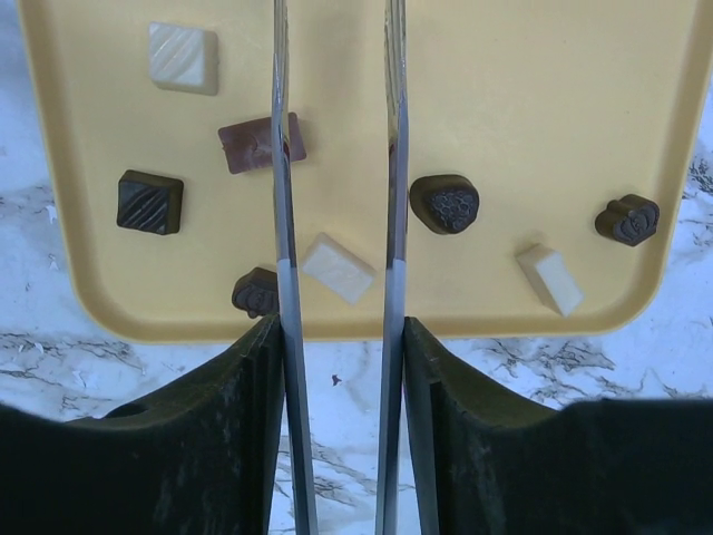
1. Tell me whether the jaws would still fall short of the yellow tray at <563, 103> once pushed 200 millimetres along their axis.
Nope
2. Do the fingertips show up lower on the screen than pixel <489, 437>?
Nope.
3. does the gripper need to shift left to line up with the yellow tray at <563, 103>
Nope
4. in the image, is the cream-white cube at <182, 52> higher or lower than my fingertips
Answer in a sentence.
In the image, the cream-white cube at <182, 52> appears higher than the fingertips.
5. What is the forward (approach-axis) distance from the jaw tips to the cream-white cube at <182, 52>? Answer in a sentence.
In the pointing direction, the distance still to close between the jaws and the cream-white cube at <182, 52> is 0.107 metres.
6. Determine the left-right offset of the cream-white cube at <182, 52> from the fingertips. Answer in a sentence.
The lateral move that lines the hand up with the cream-white cube at <182, 52> is 0.069 metres to the left.
